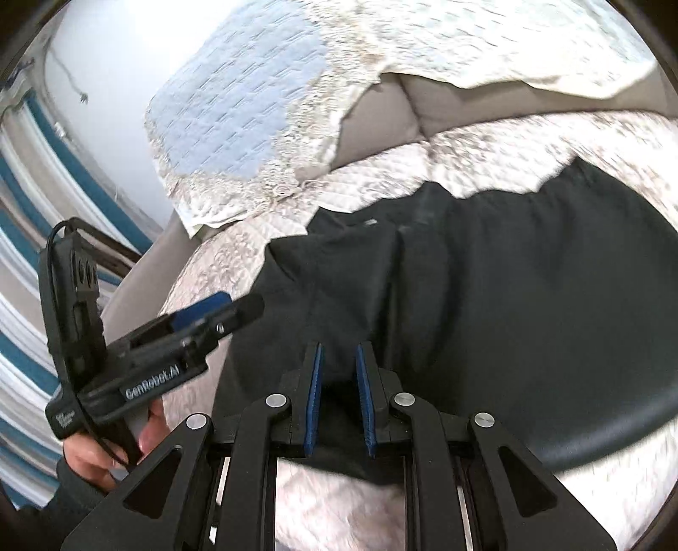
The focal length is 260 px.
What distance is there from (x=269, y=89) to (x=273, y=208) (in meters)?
0.242

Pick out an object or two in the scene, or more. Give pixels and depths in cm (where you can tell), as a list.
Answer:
- pale quilted bed cover (615,140)
- black garment (509,297): 14.7 cm

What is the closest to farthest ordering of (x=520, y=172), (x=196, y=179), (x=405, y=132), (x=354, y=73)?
1. (x=520, y=172)
2. (x=354, y=73)
3. (x=405, y=132)
4. (x=196, y=179)

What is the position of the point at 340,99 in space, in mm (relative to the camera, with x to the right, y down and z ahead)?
(6, -323, 373)

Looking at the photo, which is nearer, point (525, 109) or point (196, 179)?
point (525, 109)

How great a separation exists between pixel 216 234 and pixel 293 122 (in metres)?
0.373

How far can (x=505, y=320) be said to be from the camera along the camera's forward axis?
0.456 feet

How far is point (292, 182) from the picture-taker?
18.77 inches

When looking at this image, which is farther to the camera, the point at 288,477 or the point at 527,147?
the point at 527,147

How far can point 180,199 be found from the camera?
2.045 feet

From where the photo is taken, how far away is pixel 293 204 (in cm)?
46.7

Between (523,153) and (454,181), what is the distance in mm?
109

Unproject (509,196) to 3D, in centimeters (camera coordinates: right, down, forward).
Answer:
(16.5, -8.4, 19.9)

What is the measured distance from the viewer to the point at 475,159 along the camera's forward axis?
0.290 m

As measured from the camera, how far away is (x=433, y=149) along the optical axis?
0.372 metres

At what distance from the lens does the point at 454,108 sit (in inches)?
13.78

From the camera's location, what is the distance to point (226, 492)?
0.041m

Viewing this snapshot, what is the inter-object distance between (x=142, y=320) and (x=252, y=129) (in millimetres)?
552
